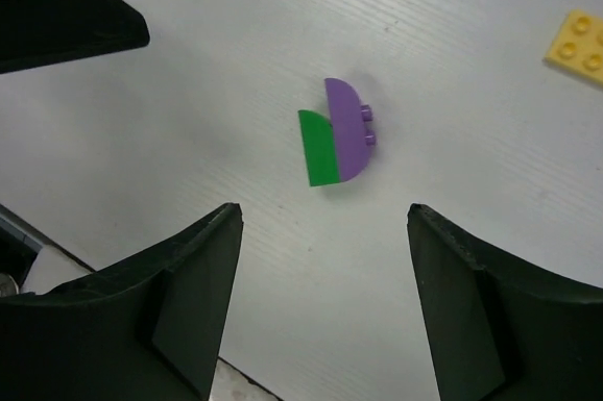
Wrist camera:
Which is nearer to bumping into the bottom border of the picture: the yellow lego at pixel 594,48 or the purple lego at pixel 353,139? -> the purple lego
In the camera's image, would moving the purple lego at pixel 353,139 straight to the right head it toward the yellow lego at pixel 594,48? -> yes
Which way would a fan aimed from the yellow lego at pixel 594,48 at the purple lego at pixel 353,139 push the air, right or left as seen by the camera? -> left
